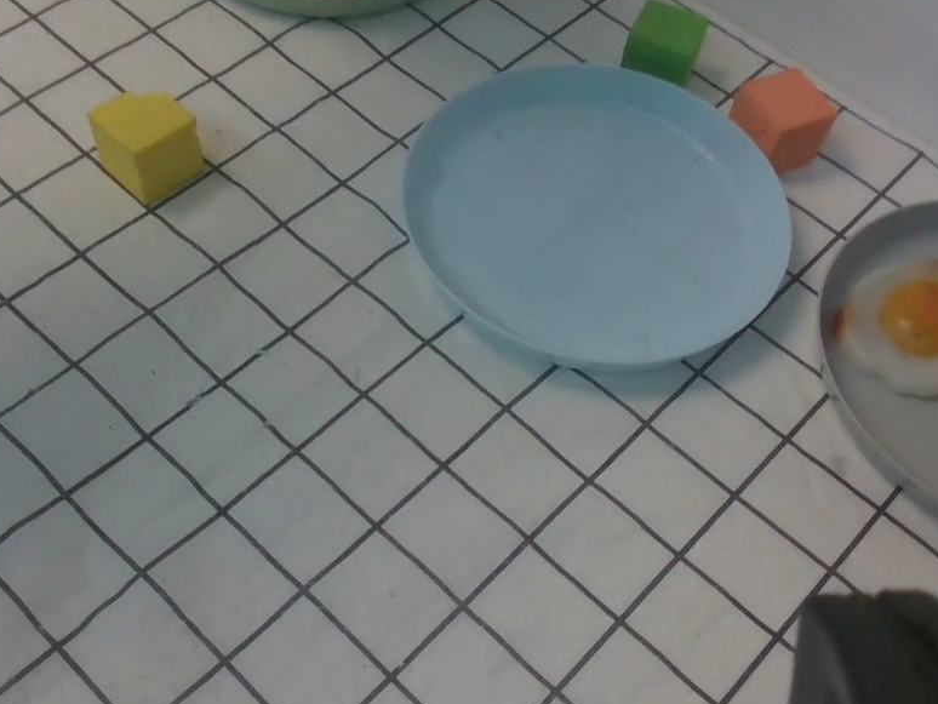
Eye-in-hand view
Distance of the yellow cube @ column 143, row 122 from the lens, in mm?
It's roughly 511 millimetres from the lens.
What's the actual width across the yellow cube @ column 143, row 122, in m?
Somewhere near 0.050 metres.
